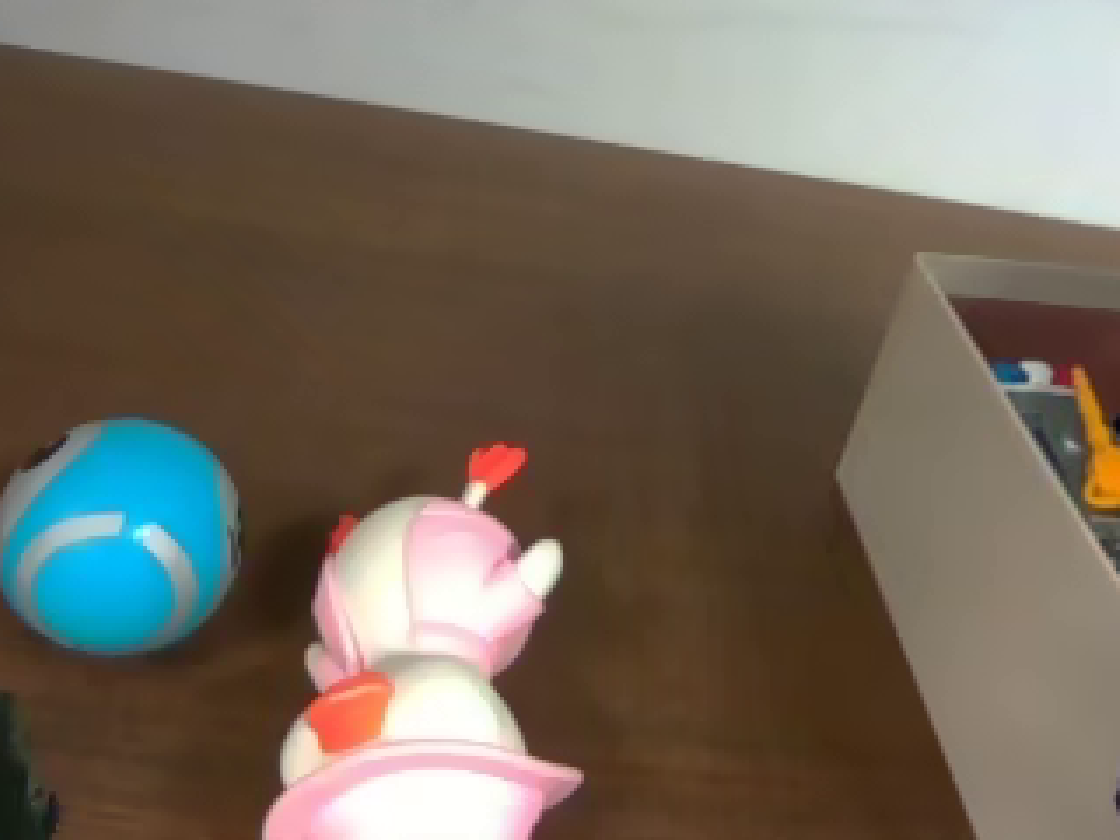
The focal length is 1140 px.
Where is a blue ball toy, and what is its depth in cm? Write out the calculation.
Pixel: (120, 505)
Opposite edges: (115, 421), (115, 652)
Apparent size = 652 - 421 = 231 px
True size ≈ 5.5 cm
Distance = focal length · true size / apparent size = 1140 · 5.5 / 231 = 27.1 cm
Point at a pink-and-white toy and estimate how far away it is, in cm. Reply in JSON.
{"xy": [418, 796], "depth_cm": 22.7}
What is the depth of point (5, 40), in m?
0.61
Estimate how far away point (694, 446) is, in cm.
41.2
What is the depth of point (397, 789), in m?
0.23
